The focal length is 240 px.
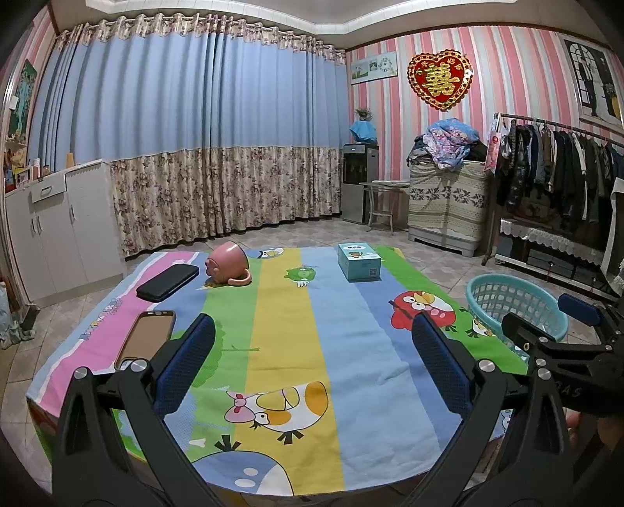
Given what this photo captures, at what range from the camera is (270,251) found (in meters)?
0.632

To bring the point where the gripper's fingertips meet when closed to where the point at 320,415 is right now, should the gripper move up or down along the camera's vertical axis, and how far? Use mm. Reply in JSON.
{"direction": "down", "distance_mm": 123}

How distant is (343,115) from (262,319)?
10.951 ft

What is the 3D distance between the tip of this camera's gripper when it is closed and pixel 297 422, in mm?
135

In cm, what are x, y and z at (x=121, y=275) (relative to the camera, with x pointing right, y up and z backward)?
(-145.2, -21.0, -141.0)

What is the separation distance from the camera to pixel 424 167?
2.023 meters

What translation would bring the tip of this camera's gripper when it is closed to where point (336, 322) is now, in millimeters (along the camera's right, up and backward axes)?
(38, -79, -225)

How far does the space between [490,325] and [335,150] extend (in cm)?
312.5

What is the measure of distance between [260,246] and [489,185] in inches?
86.87

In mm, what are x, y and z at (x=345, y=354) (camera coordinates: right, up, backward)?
(43, -135, -283)

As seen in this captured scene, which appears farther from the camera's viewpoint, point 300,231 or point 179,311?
point 300,231

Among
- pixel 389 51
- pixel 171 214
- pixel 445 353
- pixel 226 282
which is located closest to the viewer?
pixel 445 353

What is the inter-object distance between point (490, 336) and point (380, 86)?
3280mm

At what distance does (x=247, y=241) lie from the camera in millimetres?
2354

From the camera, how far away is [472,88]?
1.699 meters

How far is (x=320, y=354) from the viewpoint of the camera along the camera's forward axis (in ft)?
0.939

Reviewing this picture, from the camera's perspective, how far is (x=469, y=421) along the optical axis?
4.0 centimetres

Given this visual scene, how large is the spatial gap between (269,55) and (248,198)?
1783 millimetres

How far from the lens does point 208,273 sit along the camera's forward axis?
0.472 metres

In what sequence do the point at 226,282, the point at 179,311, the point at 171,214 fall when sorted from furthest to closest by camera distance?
the point at 171,214 → the point at 226,282 → the point at 179,311

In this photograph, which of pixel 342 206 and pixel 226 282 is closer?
pixel 226 282

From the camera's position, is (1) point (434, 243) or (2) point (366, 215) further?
(2) point (366, 215)

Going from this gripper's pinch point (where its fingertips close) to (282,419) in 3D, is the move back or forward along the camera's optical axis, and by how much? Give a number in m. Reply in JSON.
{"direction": "forward", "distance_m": 0.050}

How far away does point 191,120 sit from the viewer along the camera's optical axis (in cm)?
190.7

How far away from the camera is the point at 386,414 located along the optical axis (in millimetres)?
186

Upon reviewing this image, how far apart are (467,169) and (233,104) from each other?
237.4 centimetres

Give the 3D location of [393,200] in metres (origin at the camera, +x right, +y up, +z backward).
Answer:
(0.972, 0.564, -2.726)
